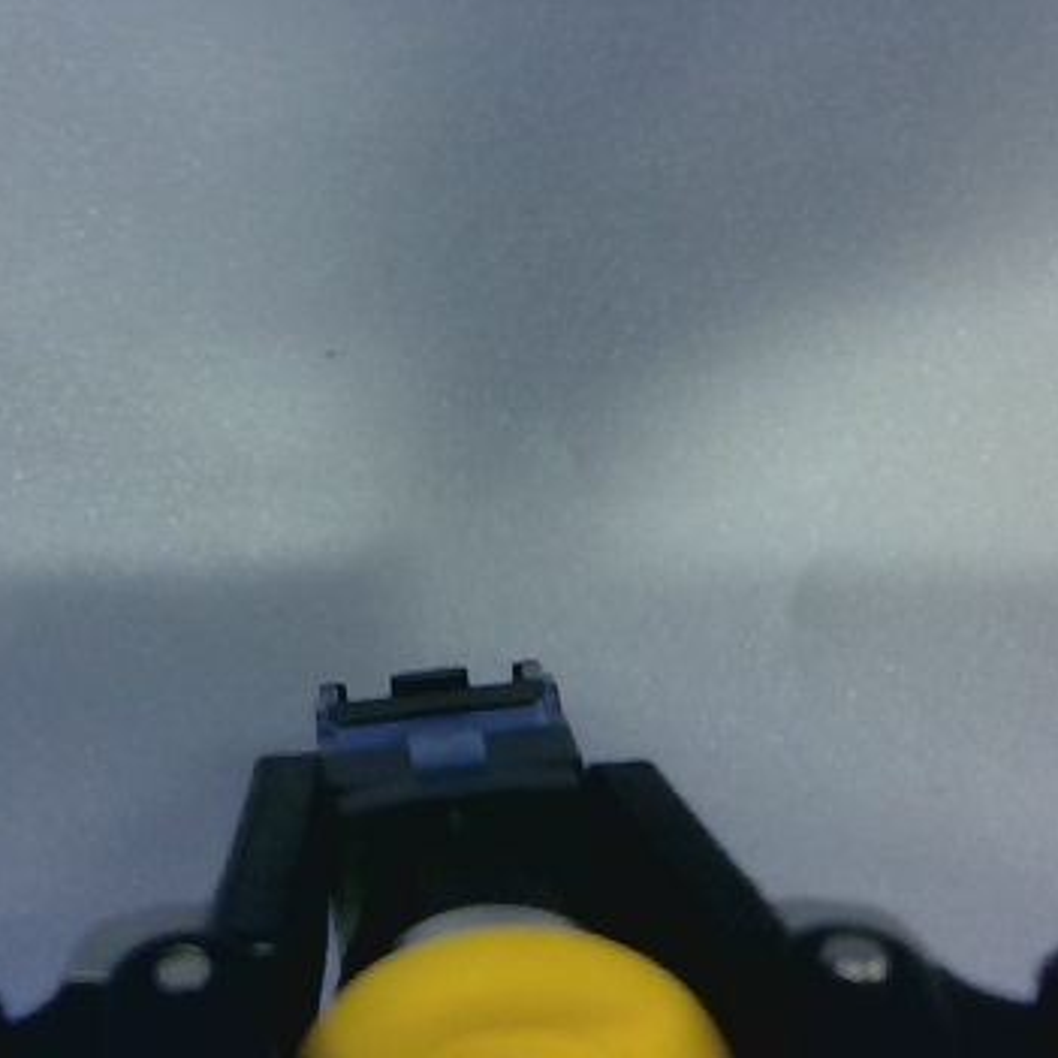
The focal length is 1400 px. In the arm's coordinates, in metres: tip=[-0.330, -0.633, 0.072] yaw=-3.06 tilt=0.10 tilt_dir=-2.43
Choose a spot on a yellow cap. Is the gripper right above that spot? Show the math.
Yellow cap: pixel (501, 990)
Going straight down, the gripper lands at: (414, 716)
Gap right in the image ≈ -0.003 m
Gap up in the image ≈ 0.009 m (as if seen from straight overhead; perspective puts the point's pixel below the landing spot)
Image right, in the arm's axes = (cos(yaw), sin(yaw)) = (cos(-3.06), sin(-3.06)) = (-0.997, -0.082)
Image up, in the arm's axes = (-sin(yaw), cos(yaw)) = (0.082, -0.997)
Move = gap right * image right + gap up * image up = -0.003 * (-0.997, -0.082) + 0.009 * (0.082, -0.997) = (0.004, -0.009) m
New position = tip + move = (-0.330, -0.633) + (0.004, -0.009) = (-0.326, -0.642) m
Length of the move = sqrt(0.004^2 + (-0.009)^2) = 0.010 m
Lined up (within 0.02 m)? 0.010 < 0.02, so yes
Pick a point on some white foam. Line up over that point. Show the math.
White foam: pixel (103, 302)
Going straight down, the gripper lands at: (414, 716)
Gap right in the image ≈ -0.042 m
Gap up in the image ≈ 0.061 m
Image right, in the arm's axes = (cos(yaw), sin(yaw)) = (cos(-3.06), sin(-3.06)) = (-0.997, -0.082)
Image up, in the arm's axes = (-sin(yaw), cos(yaw)) = (0.082, -0.997)
Move = gap right * image right + gap up * image up = -0.042 * (-0.997, -0.082) + 0.061 * (0.082, -0.997) = (0.047, -0.057) m
New position = tip + move = (-0.330, -0.633) + (0.047, -0.057) = (-0.283, -0.690) m
Length of the move = sqrt(0.047^2 + (-0.057)^2) = 0.074 m
Lined up before moving (within 0.02 m)? 0.074 >= 0.02, so no
